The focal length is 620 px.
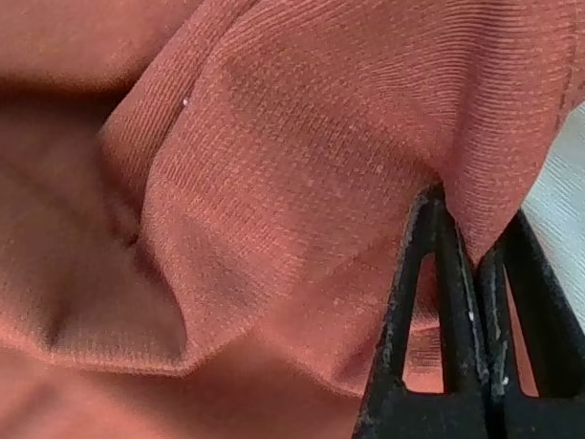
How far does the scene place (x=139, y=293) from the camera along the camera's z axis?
176 millimetres

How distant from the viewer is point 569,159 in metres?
0.16

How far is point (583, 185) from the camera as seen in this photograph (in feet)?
0.53

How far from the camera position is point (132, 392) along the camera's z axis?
0.19m

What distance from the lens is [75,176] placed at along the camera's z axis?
0.584 feet

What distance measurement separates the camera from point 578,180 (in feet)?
0.53

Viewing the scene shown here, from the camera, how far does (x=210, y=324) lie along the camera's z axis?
0.527 ft
